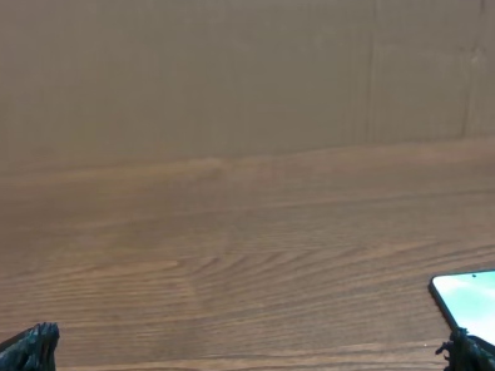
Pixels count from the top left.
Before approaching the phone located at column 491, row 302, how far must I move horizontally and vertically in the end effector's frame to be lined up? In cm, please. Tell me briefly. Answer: Move the gripper 18 cm right and 13 cm down.
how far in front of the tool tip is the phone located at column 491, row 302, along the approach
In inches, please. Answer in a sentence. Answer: The axial distance from the jaws to the phone located at column 491, row 302 is 7 in.
